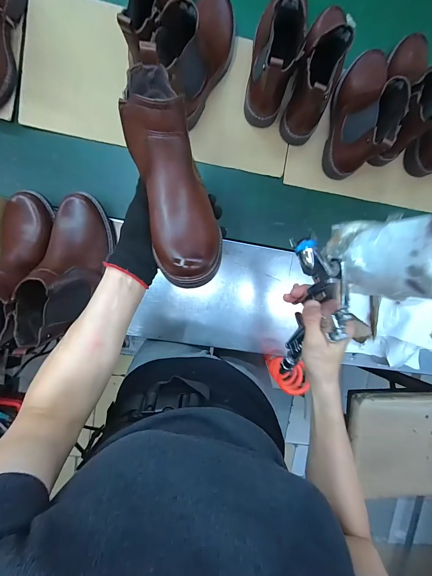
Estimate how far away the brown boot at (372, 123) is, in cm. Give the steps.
Opposite edges: (383, 52), (335, 180)
Real span ≈ 25.5 cm
Span in the image = sqrt((383 - 335)^2 + (180 - 52)^2) = 137 px
Focal length ≈ 260 px
Depth = focal length * real span / span in the image = 260 * 25.5 / 137 = 48.4 cm
